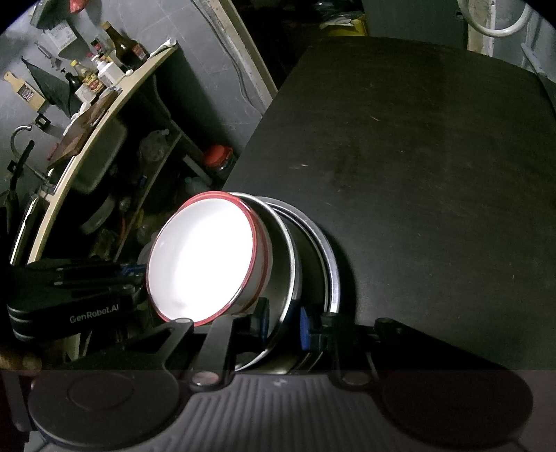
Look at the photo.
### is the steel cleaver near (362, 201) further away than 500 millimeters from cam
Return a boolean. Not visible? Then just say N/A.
N/A

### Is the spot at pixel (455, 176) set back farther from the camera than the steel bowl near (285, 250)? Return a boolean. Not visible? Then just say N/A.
True

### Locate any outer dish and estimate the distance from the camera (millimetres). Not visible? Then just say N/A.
(328, 257), 164 millimeters

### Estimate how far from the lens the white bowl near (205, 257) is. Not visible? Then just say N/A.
144 millimeters

